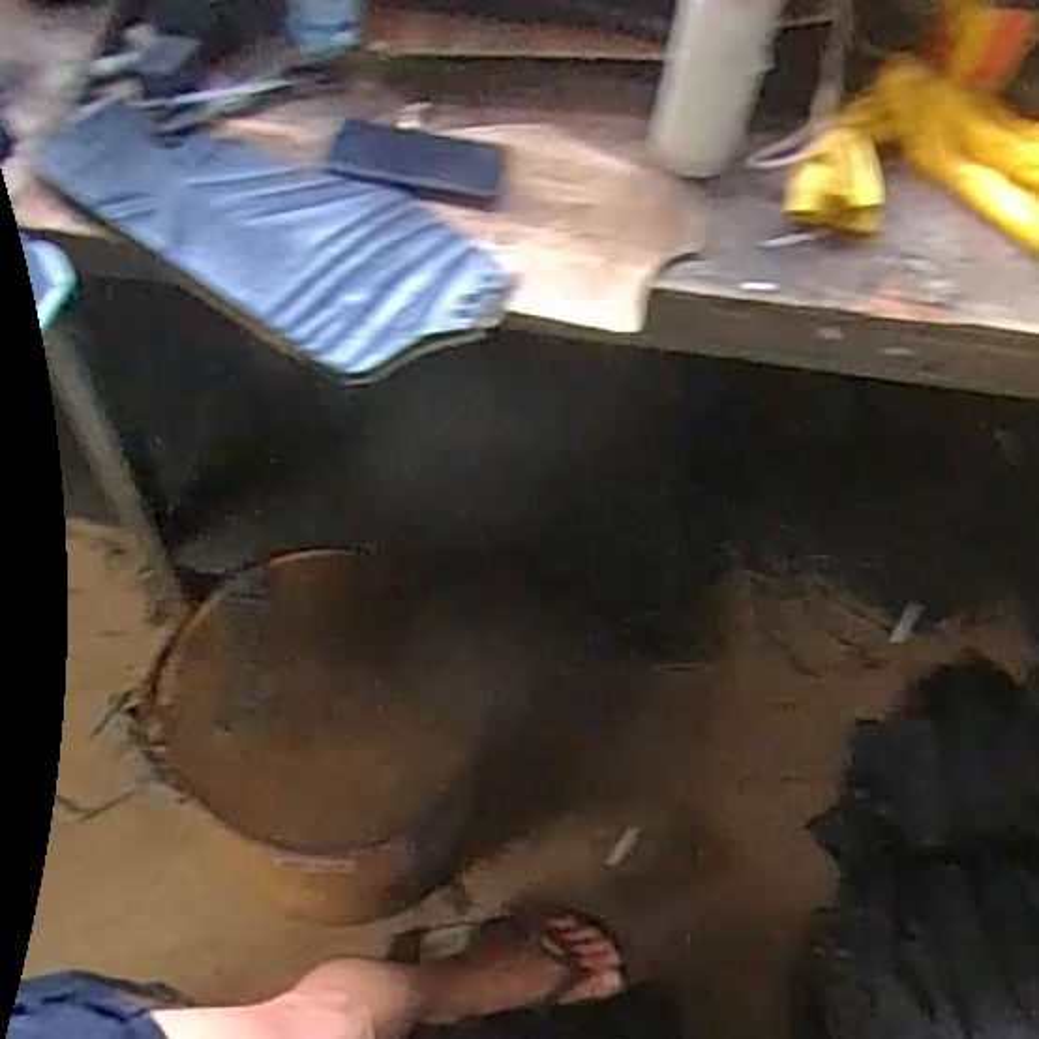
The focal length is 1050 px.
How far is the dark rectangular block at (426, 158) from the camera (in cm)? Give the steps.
Endpoints: (329, 145), (503, 180)
Real size ≈ 16.3 cm
Apparent size = √((503 − 329)² + (180 − 145)²) = 177 px
Distance = focal length × real size ÷ apparent size = 1050 × 16.3 ÷ 177 = 96.7 cm
